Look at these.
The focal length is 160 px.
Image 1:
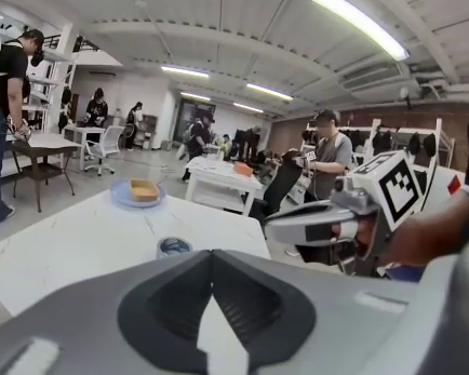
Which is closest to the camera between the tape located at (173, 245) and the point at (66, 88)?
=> The tape located at (173, 245).
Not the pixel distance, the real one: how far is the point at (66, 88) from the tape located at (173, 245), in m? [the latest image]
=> Around 3.0 m.
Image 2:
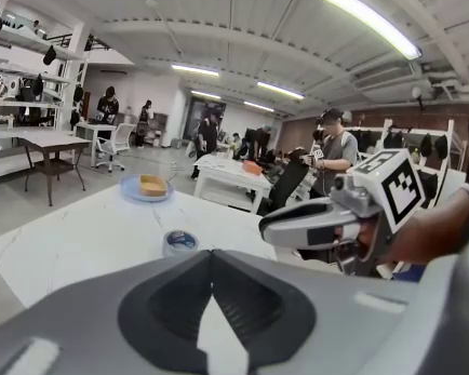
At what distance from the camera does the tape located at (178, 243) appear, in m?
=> Around 0.4 m.
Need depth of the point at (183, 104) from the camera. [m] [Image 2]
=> Around 4.9 m.
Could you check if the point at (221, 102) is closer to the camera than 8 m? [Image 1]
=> Yes.
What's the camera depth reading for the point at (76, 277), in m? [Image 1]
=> Around 0.2 m.
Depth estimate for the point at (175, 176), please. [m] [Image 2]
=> Around 3.1 m.
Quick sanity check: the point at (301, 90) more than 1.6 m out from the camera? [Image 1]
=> Yes.
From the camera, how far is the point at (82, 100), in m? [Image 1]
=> Around 3.5 m.
